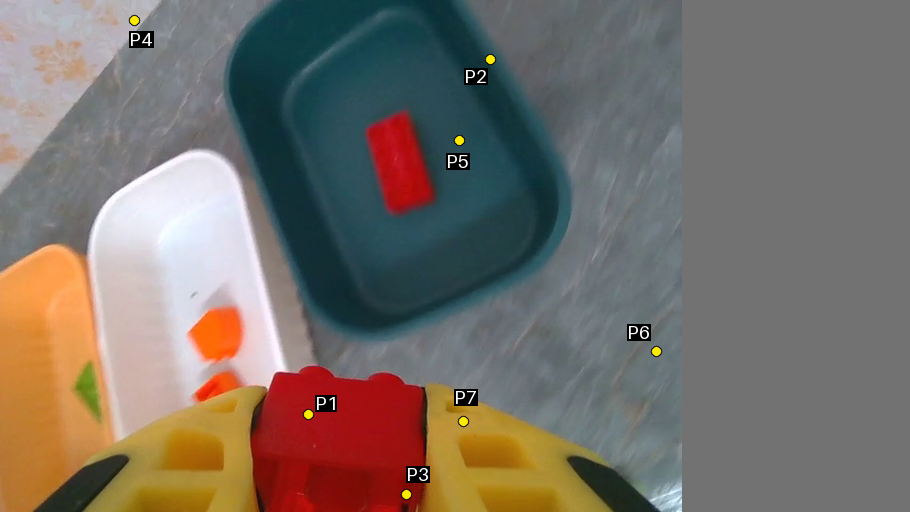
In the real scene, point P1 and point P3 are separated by one inch, point to point.
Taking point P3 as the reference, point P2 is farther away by seven inches.
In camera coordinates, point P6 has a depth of nine inches.
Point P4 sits seventeen inches from the camera.
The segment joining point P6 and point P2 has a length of eight inches.
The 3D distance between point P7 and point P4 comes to twenty inches.
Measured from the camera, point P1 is three inches away.
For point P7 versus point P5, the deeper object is point P5.
